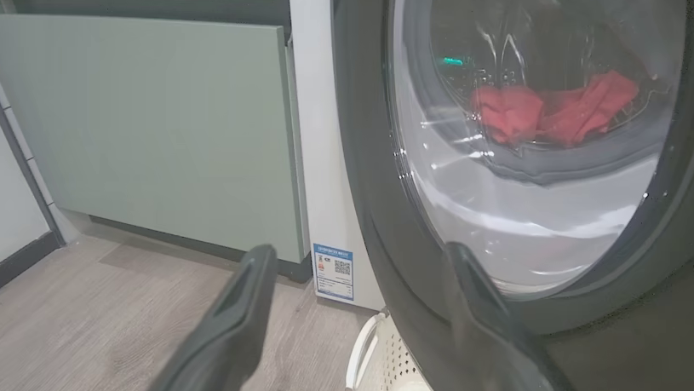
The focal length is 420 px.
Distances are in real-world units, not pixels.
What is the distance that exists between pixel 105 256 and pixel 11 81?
1.272 ft

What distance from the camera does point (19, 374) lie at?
2.250 feet

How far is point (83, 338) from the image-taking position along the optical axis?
0.752 metres

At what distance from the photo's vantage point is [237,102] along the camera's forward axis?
632mm

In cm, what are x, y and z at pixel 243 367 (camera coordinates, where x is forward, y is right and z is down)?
(8.4, -2.1, 3.5)

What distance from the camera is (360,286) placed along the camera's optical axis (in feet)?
2.339

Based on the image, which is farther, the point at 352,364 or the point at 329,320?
the point at 329,320

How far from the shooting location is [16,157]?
872 mm

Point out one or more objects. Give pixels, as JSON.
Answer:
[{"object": "red clothes", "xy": [551, 110]}, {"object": "window", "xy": [535, 80]}]

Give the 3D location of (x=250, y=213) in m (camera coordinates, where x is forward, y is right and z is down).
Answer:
(0.734, -0.165, 0.031)

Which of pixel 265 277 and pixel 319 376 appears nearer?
pixel 265 277

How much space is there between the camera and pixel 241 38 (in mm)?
580

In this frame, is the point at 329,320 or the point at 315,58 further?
the point at 329,320

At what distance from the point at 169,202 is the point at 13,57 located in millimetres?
358

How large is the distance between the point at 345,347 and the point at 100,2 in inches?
25.53

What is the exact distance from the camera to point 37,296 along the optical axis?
854mm

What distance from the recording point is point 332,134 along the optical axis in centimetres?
58.4

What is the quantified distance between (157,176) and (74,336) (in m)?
0.327
